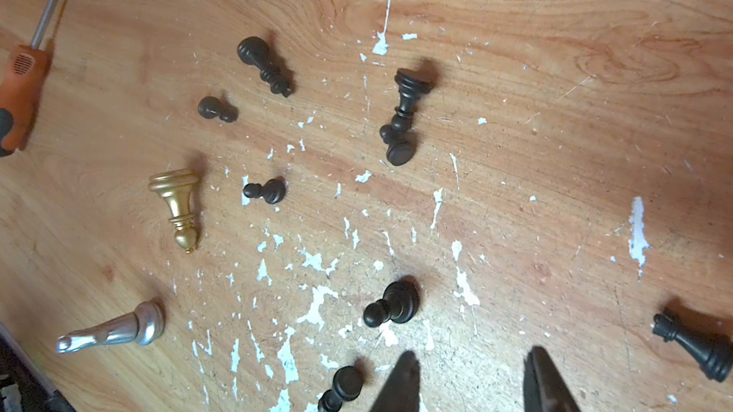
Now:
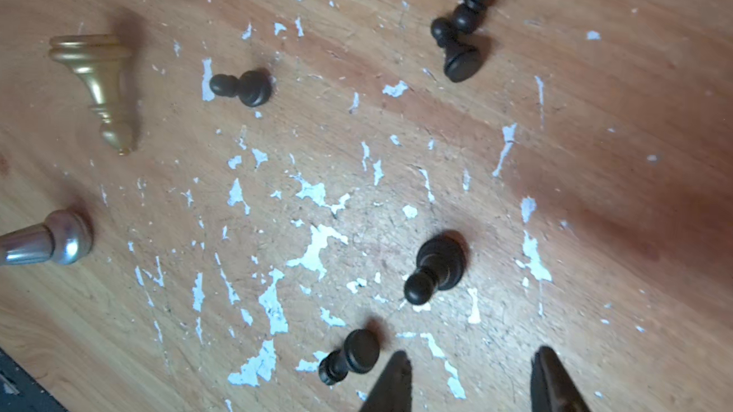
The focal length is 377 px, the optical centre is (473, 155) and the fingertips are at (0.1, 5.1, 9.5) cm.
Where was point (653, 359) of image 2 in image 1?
[562, 359]
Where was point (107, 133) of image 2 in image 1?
[179, 237]
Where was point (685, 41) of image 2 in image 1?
[539, 114]
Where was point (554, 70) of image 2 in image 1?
[461, 147]
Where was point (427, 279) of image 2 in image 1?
[380, 307]
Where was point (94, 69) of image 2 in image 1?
[174, 193]
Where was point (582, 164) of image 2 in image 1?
[488, 210]
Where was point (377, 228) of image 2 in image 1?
[357, 282]
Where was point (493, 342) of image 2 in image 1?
[445, 364]
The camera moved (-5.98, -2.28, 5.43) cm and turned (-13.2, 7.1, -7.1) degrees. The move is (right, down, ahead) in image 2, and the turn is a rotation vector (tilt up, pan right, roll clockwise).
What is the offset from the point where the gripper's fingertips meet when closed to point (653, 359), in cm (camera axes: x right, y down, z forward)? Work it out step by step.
Same point in image 1: (562, 359)
Lens distortion: small
Without the rotation = (562, 359) rotated by (13.2, -7.1, 7.1) degrees = (490, 261)
Parallax in x = 490 − 653 = -163 px
Pixels from centre = 490 − 473 = 17 px
Depth = (focal length × move right − pixels from centre × move ahead) / parallax = (377 × (-5.98) − 17 × 5.43) / (-163) = (-2254.46 − 92.31) / (-163) = -2346.77 / (-163) = 14.4 cm
Right of the camera ≈ 6.9 cm
Down from the camera ≈ 7.3 cm
From the fingertips = (right, down, depth) − fingertips = (6.9, 7.3, 14.4) − (0.1, 5.1, 9.5) = (6.8, 2.2, 4.9) cm
Between the fingers? no
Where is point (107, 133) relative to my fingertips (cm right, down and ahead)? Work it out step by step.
Same point in image 1: (179, 237)
Lens distortion: small, but non-square pixels can throw off triangulation
Depth ≈ 19.3 cm
Right of the camera = (x − centre x) × depth / focal length = (107 − 473) × 19.3 / 377 = -18.7 cm
Down from the camera = (y − centre y) × depth / focal length = (133 − 155) × 19.3 / 377 = -1.1 cm
From the fingertips = (right, down, depth) − fingertips = (-18.7, -1.1, 19.3) − (0.1, 5.1, 9.5) = (-18.8, -6.2, 9.8) cm
Between the fingers? no
